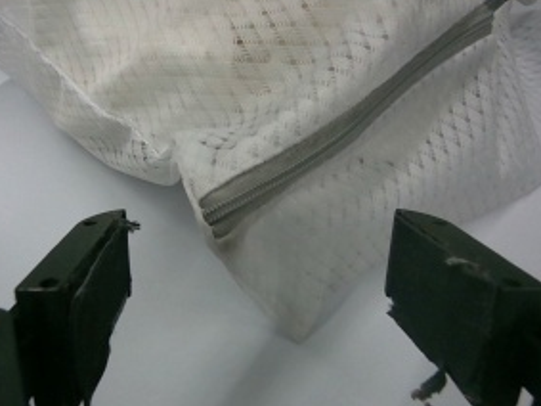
point [278, 115] vs point [41, 131] nearer camera:
Point [278, 115].
point-to-point distance point [379, 292]–point [362, 194]:
4.2cm.
greater camera distance (point [310, 401], point [379, 292]):
Point [379, 292].
point [272, 280] z distance from camera:
16.4cm.
Euclidean point [41, 131]–point [278, 115]:
18.7cm.
depth reading for point [371, 203]:
17.6cm.
